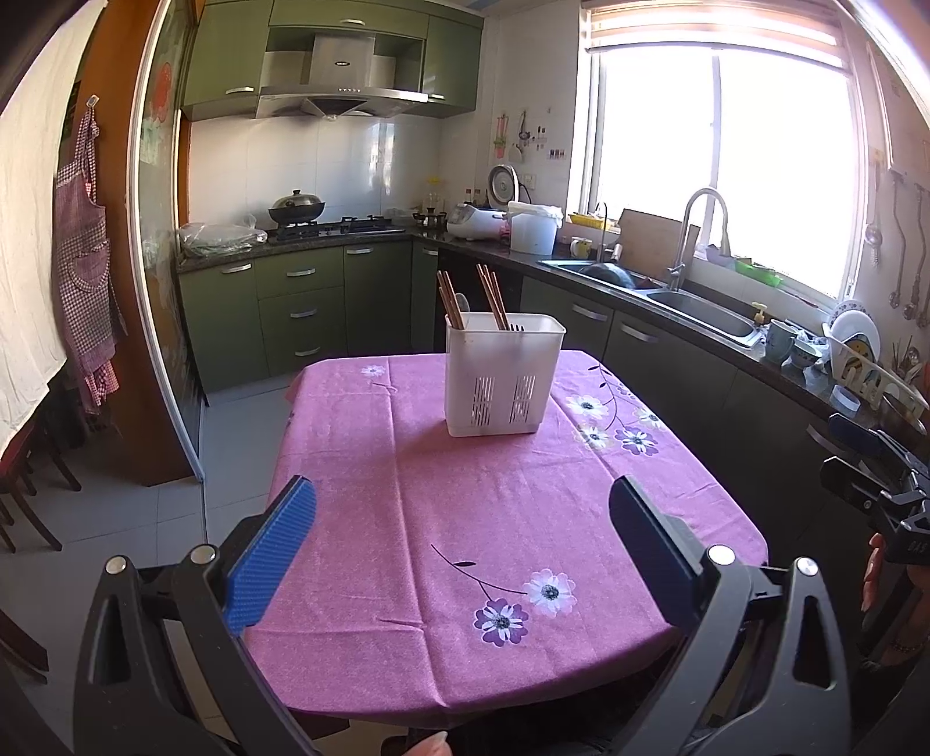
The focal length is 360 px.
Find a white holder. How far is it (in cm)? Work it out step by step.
Pixel: (501, 375)
Endpoints: (445, 373), (552, 376)
Span in pixels = √((552 - 445)² + (376 - 373)²) = 107 px
Actual span ≈ 13.9 cm
Distance = focal length × actual span / span in pixels = 360 × 13.9 / 107 = 46.8 cm
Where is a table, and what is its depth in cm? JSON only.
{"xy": [477, 512], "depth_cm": 37.4}
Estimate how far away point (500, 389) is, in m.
0.45
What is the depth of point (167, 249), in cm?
113.2
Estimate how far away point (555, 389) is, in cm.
61.8
